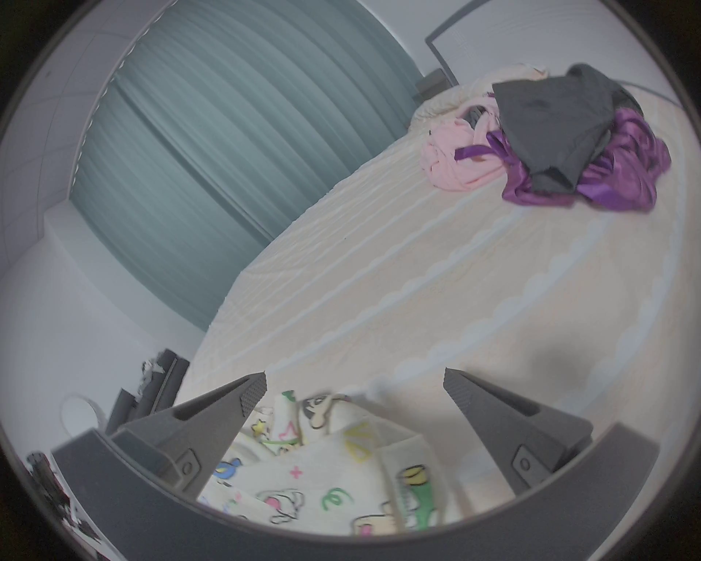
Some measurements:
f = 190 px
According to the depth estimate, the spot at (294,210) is 136.0 centimetres from the camera.
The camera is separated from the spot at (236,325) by 50.8 centimetres.
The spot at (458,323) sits 13.4 centimetres from the camera.
